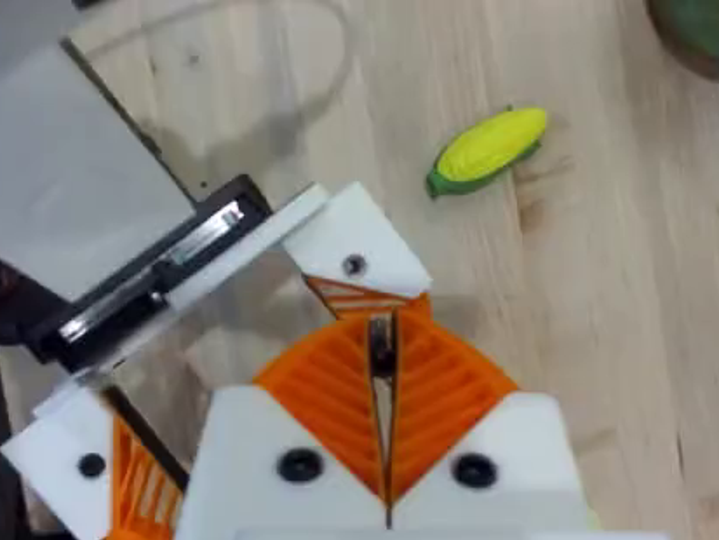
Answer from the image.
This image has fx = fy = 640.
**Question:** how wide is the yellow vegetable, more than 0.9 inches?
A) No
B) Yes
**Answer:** B) Yes

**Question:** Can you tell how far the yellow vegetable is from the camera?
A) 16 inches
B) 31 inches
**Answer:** A) 16 inches

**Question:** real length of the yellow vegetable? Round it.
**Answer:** 4 inches

